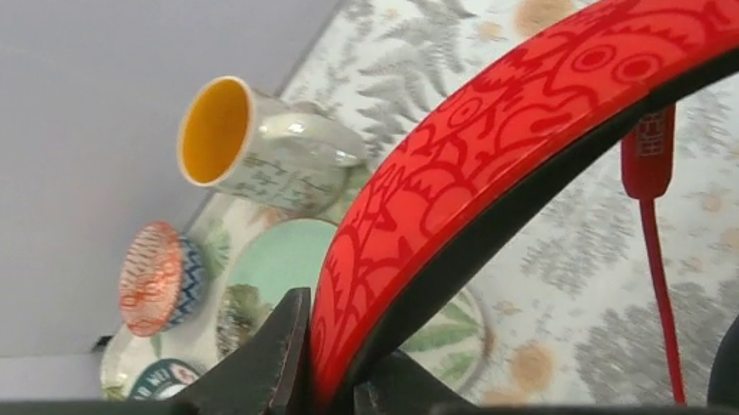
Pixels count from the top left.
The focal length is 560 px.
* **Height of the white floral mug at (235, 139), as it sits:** 12.2 centimetres
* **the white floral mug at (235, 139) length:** 14.3 centimetres
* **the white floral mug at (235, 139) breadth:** 7.7 centimetres
